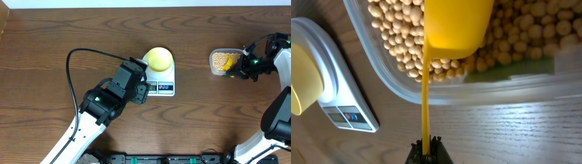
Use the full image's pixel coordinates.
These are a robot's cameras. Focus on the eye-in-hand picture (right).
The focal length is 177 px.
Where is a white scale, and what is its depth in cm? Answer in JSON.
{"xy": [339, 99], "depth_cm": 31.2}
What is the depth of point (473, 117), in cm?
19.8
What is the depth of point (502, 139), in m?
0.190
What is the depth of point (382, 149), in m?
0.364
